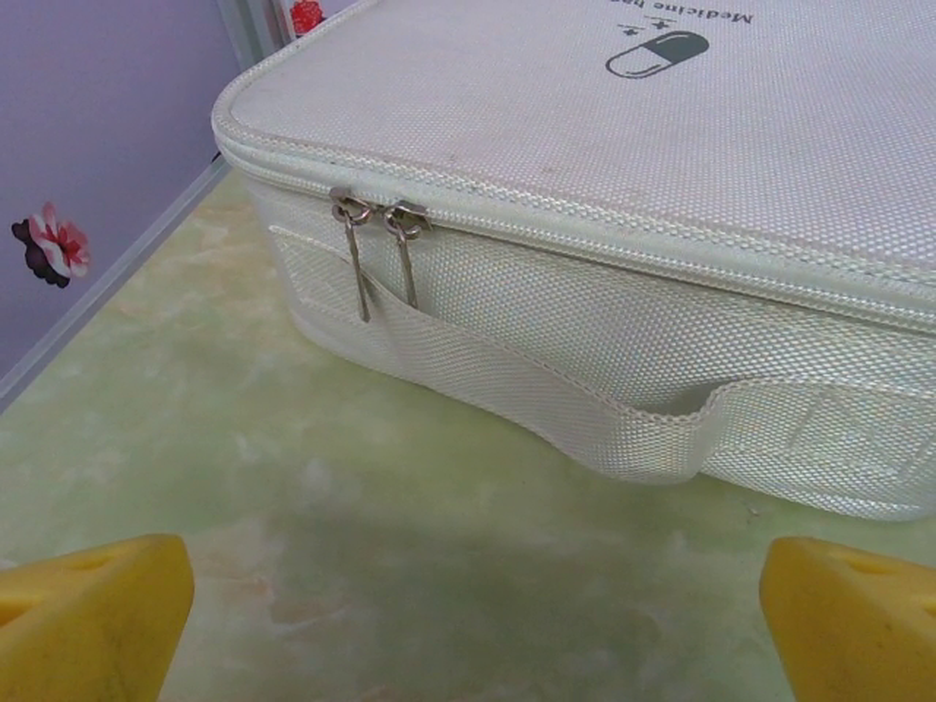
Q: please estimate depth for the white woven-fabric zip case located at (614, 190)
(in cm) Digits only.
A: 13.3
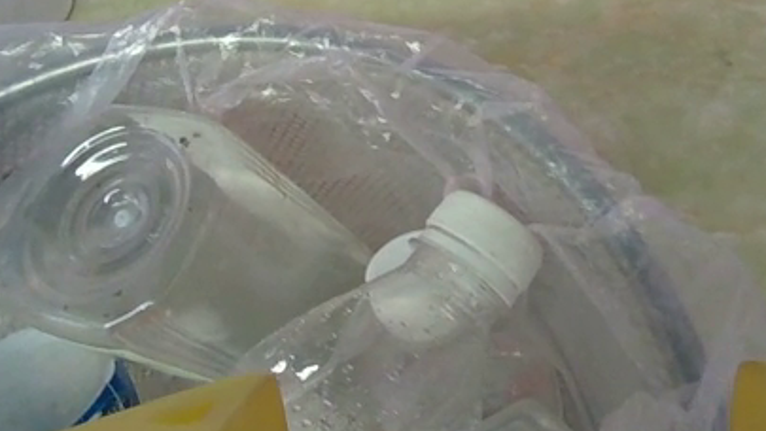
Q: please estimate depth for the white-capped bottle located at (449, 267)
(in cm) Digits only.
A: 18.6
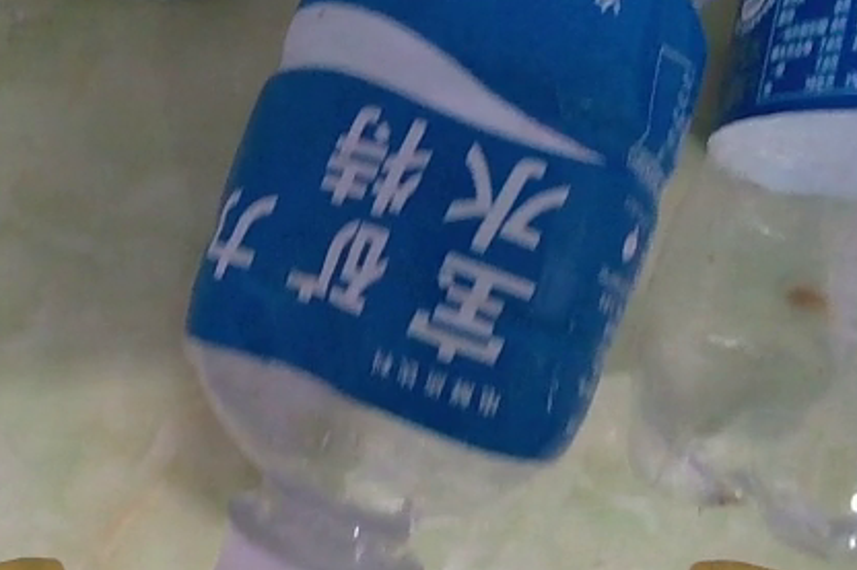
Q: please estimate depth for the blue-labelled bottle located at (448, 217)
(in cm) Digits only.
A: 9.9
